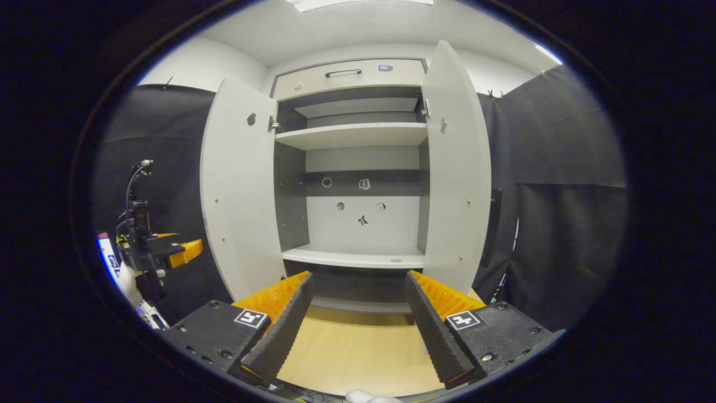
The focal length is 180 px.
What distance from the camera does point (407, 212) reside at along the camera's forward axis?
80.1 cm

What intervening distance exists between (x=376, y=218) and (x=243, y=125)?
68.8 centimetres

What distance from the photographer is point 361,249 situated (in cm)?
75.6

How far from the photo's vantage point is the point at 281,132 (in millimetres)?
550

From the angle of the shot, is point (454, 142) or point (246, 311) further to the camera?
point (454, 142)

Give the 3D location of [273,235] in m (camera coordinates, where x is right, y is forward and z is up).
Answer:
(-0.291, 0.551, -0.115)

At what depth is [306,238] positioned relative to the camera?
86.5 cm

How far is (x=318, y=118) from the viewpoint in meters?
0.755

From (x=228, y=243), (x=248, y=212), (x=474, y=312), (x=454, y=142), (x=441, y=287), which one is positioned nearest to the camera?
(x=474, y=312)

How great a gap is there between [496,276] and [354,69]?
155.5 cm

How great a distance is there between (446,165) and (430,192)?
148 mm

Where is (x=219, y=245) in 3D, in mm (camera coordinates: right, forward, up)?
(-325, 316, -105)

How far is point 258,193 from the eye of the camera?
18.44 inches

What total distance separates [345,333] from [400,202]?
703mm

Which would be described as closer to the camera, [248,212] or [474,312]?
[474,312]

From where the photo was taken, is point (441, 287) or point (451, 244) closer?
point (441, 287)

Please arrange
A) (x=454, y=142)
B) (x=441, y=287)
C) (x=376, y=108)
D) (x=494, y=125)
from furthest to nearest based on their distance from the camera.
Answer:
(x=494, y=125) → (x=376, y=108) → (x=454, y=142) → (x=441, y=287)

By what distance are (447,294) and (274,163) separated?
623mm

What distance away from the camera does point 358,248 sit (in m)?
0.798

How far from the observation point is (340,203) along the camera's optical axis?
0.847 meters

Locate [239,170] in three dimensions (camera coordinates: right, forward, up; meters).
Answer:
(-0.309, 0.383, 0.104)

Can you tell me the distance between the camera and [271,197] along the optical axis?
21.20 inches

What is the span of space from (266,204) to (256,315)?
1.690 feet
